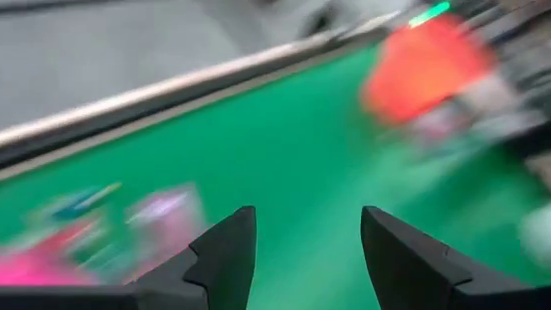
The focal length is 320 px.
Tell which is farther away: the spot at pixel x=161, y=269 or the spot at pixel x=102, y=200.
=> spot at pixel x=102, y=200
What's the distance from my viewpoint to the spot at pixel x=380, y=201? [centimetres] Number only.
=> 46.2
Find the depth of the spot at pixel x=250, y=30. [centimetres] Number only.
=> 201.7
